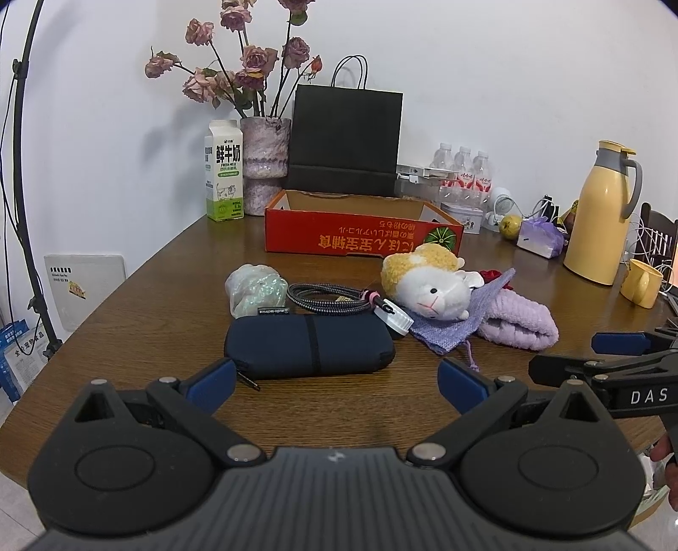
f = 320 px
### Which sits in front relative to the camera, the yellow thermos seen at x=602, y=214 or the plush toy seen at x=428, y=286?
the plush toy

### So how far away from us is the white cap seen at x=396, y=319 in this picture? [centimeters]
roughly 29.3 centimeters

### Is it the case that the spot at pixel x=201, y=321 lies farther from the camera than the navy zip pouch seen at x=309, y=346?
yep

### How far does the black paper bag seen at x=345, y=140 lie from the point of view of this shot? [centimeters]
roughly 68.3 centimeters

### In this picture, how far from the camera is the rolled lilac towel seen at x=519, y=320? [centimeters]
roughly 28.9 centimeters

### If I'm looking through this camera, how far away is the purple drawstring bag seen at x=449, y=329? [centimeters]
roughly 30.6 centimeters

